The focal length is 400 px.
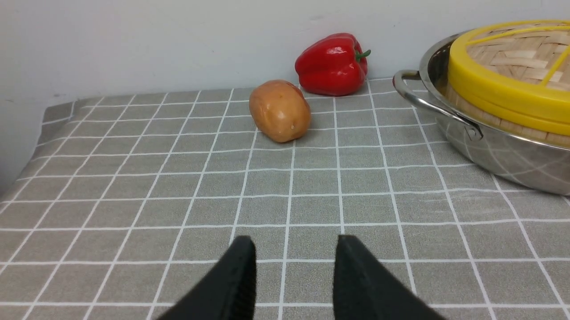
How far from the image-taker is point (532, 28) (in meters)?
0.400

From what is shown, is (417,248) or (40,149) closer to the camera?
(417,248)

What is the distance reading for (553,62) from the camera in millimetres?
402

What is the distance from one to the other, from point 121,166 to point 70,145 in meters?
0.094

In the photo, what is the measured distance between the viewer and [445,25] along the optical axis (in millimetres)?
518

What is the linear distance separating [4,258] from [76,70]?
0.314 metres

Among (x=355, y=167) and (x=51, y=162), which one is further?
(x=51, y=162)

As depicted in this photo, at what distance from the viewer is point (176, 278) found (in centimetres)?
31.1

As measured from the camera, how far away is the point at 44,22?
0.524 metres

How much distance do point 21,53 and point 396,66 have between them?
1.686 feet

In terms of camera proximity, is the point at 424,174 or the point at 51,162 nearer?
the point at 424,174

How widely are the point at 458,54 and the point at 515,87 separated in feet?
0.257

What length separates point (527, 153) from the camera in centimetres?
30.4

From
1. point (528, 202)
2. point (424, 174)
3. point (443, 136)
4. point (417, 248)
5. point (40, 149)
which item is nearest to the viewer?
point (417, 248)

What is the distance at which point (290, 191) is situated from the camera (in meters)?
0.383

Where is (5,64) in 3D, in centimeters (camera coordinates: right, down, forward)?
(-39.2, -14.1, 56.2)

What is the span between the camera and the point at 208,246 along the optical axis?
1.100ft

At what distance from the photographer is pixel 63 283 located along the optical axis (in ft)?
1.031

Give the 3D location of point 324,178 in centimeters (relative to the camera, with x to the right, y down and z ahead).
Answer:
(3.7, 1.3, 39.3)

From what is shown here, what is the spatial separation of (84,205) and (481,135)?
14.34 inches

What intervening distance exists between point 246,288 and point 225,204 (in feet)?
0.935

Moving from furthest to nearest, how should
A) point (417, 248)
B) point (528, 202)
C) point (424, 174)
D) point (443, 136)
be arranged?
point (443, 136)
point (424, 174)
point (528, 202)
point (417, 248)

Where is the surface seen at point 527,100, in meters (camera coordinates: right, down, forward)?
(0.174, -0.047, 0.292)
